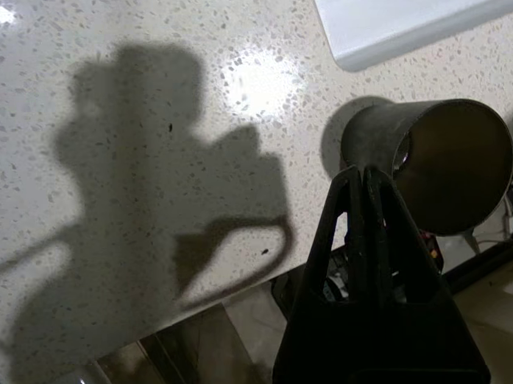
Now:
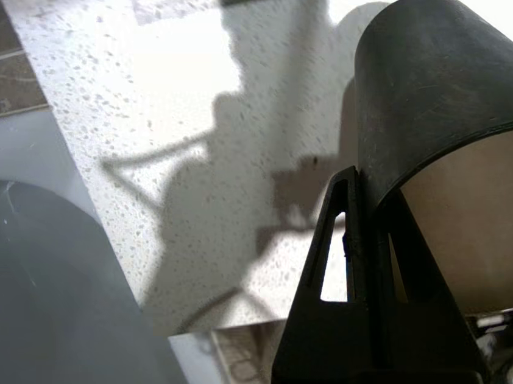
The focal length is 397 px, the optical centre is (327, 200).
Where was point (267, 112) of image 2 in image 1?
[101, 81]
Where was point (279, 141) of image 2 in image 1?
[123, 112]
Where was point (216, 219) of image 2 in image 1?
[66, 221]
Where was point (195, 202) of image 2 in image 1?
[34, 206]
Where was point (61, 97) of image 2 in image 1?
out of view
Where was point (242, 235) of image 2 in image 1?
[103, 233]
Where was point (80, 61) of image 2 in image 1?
out of view
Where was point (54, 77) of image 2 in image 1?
out of view
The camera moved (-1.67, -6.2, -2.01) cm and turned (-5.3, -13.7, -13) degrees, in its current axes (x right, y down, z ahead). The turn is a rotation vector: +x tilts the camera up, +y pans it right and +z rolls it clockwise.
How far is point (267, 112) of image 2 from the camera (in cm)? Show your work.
Same point in image 1: (101, 81)
Lens distortion: small
Corrected for the turn = (101, 81) rotated by (5.3, 13.7, 13) degrees = (241, 17)
Shift in y = 17 − 112 = -95 px
Pixels from centre = 17 − 200 = -183 px
Depth = (focal length × move down − pixels from centre × move ahead) ÷ shift = (397 × (-6.2) − (-183) × (-2.01)) ÷ (-95) = (-2461.4 − 367.83) ÷ (-95) = -2829.23 ÷ (-95) = 29.8 cm
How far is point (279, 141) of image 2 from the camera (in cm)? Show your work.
Same point in image 1: (123, 112)
Lens distortion: small
Corrected for the turn = (123, 112) rotated by (5.3, 13.7, 13) degrees = (254, 50)
Shift in y = 50 − 141 = -91 px
Pixels from centre = 50 − 200 = -150 px
Depth = (focal length × move down − pixels from centre × move ahead) ÷ shift = (397 × (-6.2) − (-150) × (-2.01)) ÷ (-91) = (-2461.4 − 301.5) ÷ (-91) = -2762.9 ÷ (-91) = 30.4 cm
